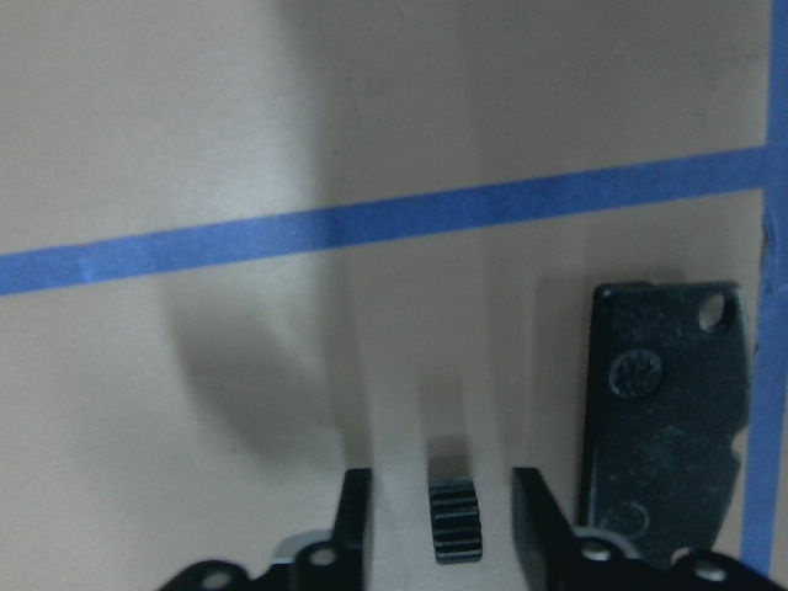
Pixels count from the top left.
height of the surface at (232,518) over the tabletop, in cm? 0.0
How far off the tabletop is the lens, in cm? 13.8
